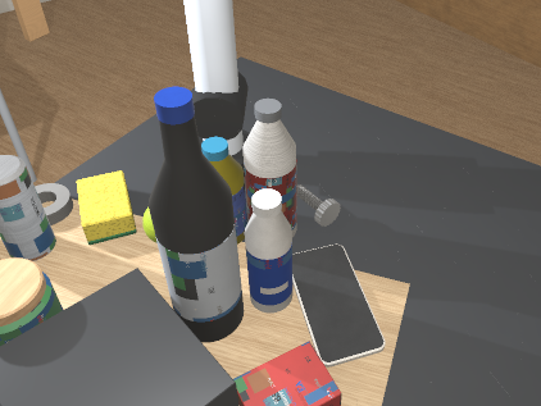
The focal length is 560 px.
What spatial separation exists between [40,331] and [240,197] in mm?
250

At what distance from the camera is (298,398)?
571 mm

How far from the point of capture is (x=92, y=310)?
600 mm

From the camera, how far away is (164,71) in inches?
109.97

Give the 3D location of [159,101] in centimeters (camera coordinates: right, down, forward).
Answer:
(-8.7, -8.2, 46.5)

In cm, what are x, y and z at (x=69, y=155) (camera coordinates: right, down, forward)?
(-77.6, -19.3, 235.9)

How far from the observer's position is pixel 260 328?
2.178ft

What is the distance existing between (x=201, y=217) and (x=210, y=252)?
4.7 cm

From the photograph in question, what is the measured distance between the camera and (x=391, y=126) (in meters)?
0.924

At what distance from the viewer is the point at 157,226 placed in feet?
1.775

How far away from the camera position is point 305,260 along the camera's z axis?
0.719 metres

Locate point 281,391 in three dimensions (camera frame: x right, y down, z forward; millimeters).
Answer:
(13, 185, 578)

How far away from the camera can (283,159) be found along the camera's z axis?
2.143ft

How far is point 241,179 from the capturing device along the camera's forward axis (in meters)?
0.694
